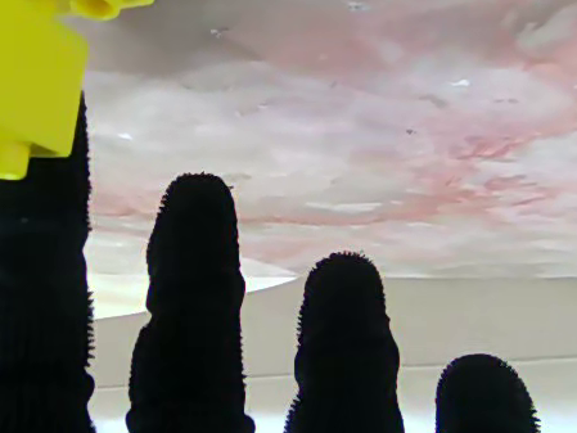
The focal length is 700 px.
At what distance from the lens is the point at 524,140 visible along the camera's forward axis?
244 mm

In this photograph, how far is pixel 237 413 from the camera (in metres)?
0.135

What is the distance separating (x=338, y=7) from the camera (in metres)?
0.168

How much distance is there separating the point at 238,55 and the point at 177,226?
2.63 inches

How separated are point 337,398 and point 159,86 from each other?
0.112 metres

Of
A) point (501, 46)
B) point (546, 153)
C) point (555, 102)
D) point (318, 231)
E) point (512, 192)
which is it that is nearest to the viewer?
point (501, 46)

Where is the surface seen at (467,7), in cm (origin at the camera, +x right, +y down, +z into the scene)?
(3.9, -4.8, 16.8)

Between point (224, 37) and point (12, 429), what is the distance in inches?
4.46

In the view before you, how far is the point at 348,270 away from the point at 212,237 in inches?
1.33

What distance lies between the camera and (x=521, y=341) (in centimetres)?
40.4

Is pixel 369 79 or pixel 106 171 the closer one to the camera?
pixel 369 79

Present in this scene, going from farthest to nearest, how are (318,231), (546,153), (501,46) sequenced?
(318,231)
(546,153)
(501,46)

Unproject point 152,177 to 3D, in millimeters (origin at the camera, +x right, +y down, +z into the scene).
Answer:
(-60, -17, 302)

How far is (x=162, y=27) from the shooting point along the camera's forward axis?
0.179 m

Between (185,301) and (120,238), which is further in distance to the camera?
(120,238)

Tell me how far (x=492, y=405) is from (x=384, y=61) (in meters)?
0.090

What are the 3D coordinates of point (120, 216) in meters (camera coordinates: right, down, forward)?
(-0.091, 0.000, 0.372)

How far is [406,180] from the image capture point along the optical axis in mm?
287

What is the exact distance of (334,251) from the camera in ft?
1.356

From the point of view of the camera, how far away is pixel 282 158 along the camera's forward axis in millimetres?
272

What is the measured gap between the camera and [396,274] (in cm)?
45.4

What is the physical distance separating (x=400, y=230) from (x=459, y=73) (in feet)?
0.559

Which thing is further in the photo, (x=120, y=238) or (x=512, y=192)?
(x=120, y=238)
